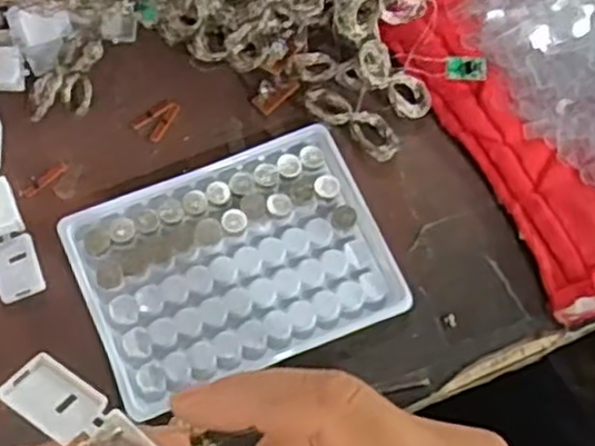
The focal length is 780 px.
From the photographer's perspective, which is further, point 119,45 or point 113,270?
point 119,45

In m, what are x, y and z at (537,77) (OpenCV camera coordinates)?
(0.113, -0.069, 0.389)

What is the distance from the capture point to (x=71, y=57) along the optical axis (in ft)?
1.160

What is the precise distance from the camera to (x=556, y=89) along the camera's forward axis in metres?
0.389

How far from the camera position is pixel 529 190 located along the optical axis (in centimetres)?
37.2

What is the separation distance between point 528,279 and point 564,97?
0.301ft

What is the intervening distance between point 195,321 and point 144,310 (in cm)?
2.2

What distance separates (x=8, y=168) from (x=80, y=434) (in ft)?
0.545

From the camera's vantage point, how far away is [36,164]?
35.0cm

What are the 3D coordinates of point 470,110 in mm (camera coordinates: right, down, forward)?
(81, -53, 382)

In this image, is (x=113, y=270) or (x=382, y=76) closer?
(x=113, y=270)

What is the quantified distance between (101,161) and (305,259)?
0.340 feet

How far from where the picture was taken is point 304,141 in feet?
1.199

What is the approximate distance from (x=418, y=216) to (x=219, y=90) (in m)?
0.111

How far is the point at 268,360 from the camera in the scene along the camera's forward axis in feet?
1.093

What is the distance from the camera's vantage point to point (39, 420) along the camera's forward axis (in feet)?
0.730

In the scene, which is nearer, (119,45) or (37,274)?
(37,274)

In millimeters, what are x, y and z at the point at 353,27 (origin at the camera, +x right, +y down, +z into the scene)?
(25, -90, 365)

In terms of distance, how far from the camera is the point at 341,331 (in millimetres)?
343

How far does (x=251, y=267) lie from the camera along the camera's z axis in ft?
1.130

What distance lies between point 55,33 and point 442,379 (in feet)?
0.771
